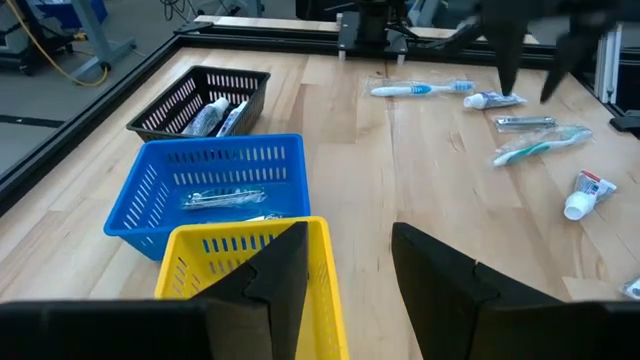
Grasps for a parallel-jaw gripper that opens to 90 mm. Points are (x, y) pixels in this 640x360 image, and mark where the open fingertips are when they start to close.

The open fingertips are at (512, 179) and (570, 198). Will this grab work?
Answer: No

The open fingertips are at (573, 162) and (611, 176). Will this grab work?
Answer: No

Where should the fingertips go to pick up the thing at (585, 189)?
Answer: [[555, 188], [622, 211]]

